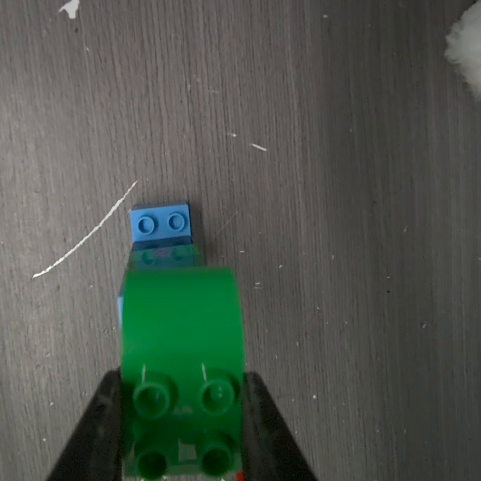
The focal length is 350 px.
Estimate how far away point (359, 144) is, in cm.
21.3
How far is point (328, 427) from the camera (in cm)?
22.6
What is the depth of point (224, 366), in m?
0.09
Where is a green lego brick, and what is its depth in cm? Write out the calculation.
Pixel: (181, 326)
Endpoints: (121, 375), (242, 370)
Apparent size = sqrt((242 - 121)**2 + (375 - 370)**2) = 121 px
Physical size ~ 3.0 cm
Depth = focal length * physical size / apparent size = 350 * 3.0 / 121 = 8.7 cm
